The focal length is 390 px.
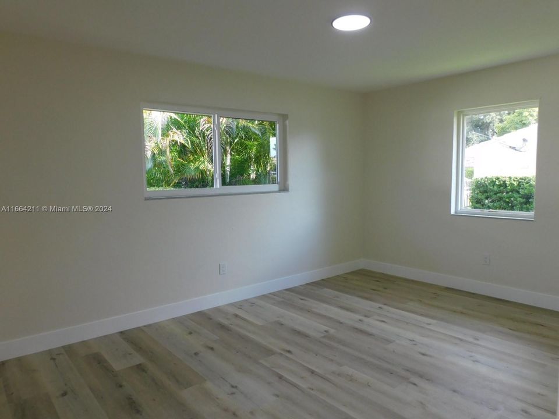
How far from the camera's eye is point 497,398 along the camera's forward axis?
230cm

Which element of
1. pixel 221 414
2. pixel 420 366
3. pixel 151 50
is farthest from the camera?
pixel 151 50

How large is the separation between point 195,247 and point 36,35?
2.11m

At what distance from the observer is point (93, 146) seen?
10.3ft

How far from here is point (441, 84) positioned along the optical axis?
14.4 ft

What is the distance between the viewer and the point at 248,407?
7.42 feet

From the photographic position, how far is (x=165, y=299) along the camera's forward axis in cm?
362

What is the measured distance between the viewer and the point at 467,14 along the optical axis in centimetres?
254

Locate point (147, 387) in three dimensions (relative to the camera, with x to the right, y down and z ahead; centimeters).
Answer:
(-84, 113, 248)

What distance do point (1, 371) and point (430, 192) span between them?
4353 mm

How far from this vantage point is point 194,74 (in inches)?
144

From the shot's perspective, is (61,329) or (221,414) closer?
(221,414)

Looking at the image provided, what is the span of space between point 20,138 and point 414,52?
10.4 feet

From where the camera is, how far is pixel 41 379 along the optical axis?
2.59m

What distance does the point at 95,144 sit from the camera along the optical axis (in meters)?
3.16

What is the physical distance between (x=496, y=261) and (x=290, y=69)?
2.89 meters

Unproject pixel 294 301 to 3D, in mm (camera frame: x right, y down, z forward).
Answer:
(161, 965, 4086)

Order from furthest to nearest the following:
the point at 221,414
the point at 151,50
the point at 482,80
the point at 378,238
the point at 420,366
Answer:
1. the point at 378,238
2. the point at 482,80
3. the point at 151,50
4. the point at 420,366
5. the point at 221,414

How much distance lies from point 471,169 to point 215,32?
3.10m

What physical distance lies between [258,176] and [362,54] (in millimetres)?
1651

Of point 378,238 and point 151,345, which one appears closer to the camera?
point 151,345

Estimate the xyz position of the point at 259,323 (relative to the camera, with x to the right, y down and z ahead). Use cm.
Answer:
(-17, 102, 350)

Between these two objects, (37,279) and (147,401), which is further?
(37,279)
